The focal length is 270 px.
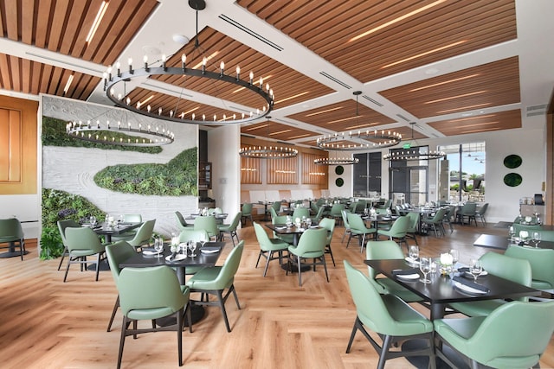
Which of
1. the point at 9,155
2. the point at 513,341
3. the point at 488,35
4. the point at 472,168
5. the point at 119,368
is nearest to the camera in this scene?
the point at 513,341

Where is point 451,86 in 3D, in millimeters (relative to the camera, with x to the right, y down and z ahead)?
(4021, -2255, 6160)

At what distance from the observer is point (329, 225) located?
17.1ft

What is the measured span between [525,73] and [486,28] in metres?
2.25

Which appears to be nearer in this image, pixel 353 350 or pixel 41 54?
pixel 353 350

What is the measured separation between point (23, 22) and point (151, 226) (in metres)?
3.73

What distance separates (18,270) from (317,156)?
14.0 m

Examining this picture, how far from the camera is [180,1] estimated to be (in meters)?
3.26

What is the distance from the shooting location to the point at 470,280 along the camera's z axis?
2432mm

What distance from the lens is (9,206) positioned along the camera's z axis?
719cm

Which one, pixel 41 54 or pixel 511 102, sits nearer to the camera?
pixel 41 54

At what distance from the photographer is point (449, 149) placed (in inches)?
508

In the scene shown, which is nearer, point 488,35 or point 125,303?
point 125,303

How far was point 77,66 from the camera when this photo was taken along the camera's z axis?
16.2 ft

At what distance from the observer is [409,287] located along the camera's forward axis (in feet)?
7.50

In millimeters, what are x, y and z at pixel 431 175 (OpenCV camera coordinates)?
(7752, -434, 13406)

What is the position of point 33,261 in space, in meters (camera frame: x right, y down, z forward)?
(-5.28, 1.67, 5.79)

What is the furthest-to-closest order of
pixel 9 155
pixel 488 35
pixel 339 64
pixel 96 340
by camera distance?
pixel 9 155 > pixel 339 64 > pixel 488 35 > pixel 96 340

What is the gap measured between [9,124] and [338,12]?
8.80 m

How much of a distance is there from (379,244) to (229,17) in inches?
140

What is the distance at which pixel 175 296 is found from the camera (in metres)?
2.46

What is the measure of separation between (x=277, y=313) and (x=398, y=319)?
168cm

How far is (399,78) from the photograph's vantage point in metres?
5.60
